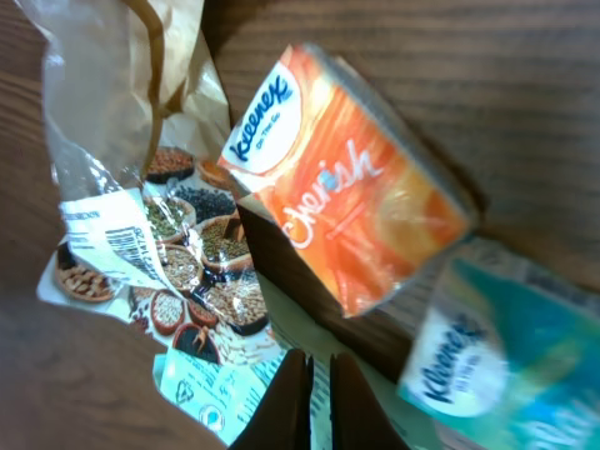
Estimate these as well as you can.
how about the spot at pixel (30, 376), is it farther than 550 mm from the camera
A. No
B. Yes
A.
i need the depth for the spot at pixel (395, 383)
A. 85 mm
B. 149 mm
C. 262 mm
B.
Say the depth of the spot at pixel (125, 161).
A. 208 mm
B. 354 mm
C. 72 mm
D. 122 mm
D.
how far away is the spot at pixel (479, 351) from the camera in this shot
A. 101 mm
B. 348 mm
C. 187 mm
A.
